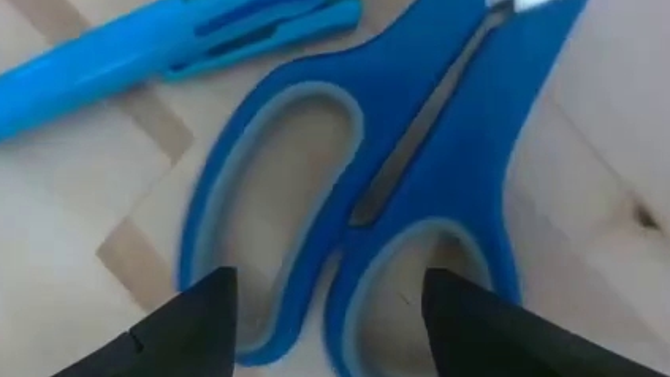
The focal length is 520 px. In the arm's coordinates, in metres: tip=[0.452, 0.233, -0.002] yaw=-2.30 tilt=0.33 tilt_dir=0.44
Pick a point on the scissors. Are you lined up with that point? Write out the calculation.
Scissors: at (385, 205)
Spot straight below the gripper: (334, 288)
Error right in the picture ≈ 0.010 m
Error up in the picture ≈ 0.019 m
Picture right, in the arm's axes = (cos(yaw), sin(yaw)) = (cos(-2.30), sin(-2.30)) = (-0.666, -0.746)
Picture up, in the arm's axes = (-sin(yaw), cos(yaw)) = (0.746, -0.666)
Move = error right * picture right + error up * picture up = 0.010 * (-0.666, -0.746) + 0.019 * (0.746, -0.666) = (0.008, -0.020) m
Target = tip + move = (0.452, 0.233) + (0.008, -0.020) = (0.460, 0.213) m
Length of the move = sqrt(0.008^2 + (-0.020)^2) = 0.022 m
Lined up (within 0.02 m)? 0.022 >= 0.02, so no
